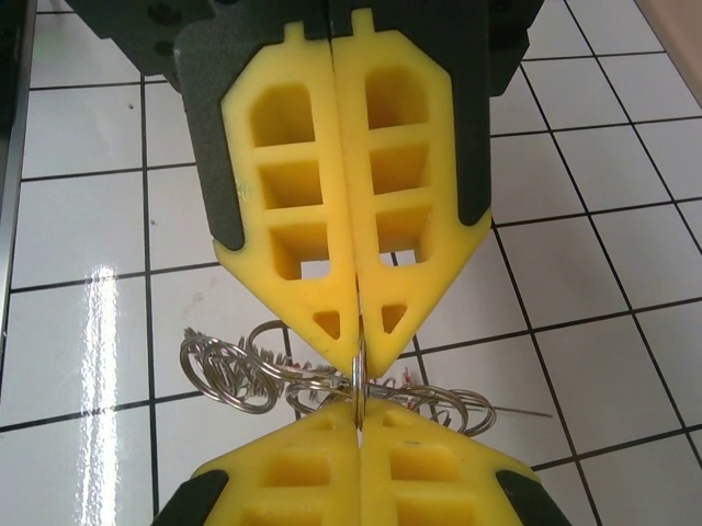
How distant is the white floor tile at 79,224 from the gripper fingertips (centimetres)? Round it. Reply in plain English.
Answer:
35 cm from the fingertips.
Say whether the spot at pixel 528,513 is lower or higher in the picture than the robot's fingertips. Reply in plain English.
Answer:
In the picture, the spot at pixel 528,513 appears lower than the robot's fingertips.
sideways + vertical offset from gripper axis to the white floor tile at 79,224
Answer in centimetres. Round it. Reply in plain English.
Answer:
Move the gripper 22 cm to the left and 5 cm down.
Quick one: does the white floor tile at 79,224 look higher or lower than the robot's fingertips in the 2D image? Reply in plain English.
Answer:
In the 2D image, the white floor tile at 79,224 appears higher than the robot's fingertips.
